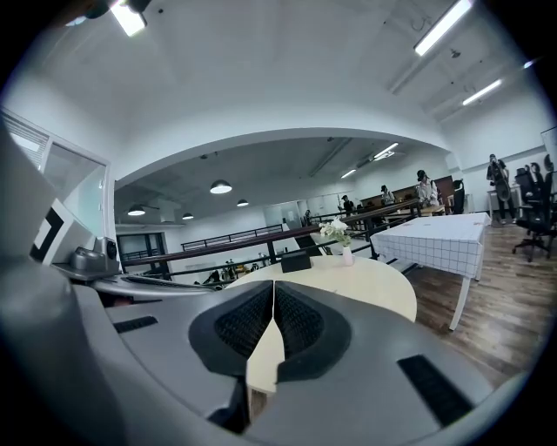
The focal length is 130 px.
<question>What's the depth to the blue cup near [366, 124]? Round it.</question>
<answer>blue cup not found</answer>
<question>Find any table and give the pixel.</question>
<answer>[358, 284]</answer>
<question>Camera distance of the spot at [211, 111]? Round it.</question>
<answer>1.1 meters</answer>
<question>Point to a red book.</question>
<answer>not in the image</answer>
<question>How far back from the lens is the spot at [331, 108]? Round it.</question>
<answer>1.3 meters</answer>
